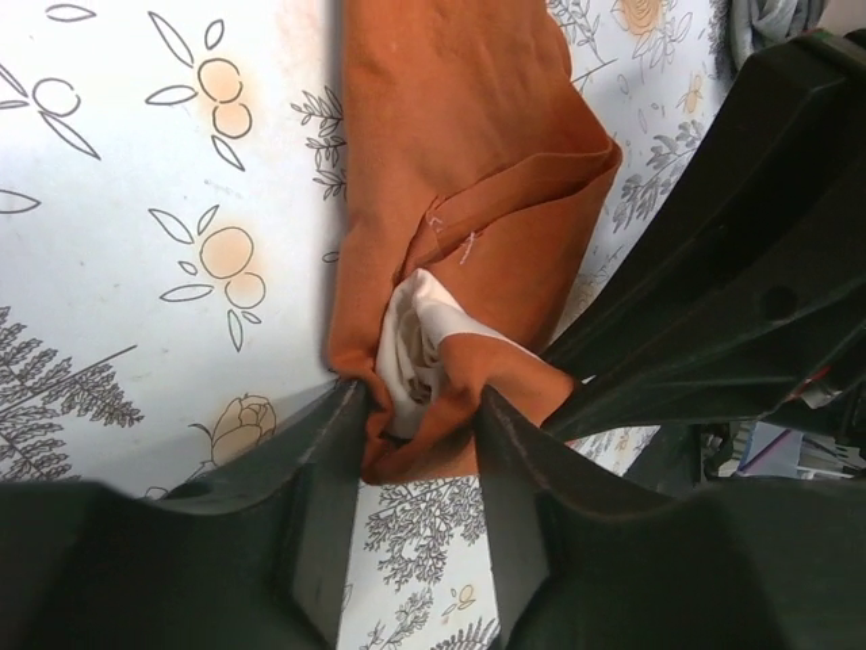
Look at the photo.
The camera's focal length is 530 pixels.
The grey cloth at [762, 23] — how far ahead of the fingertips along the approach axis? About 0.213 m
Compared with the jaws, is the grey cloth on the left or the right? Right
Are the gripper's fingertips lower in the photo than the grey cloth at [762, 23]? Yes
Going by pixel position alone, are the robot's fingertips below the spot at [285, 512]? No
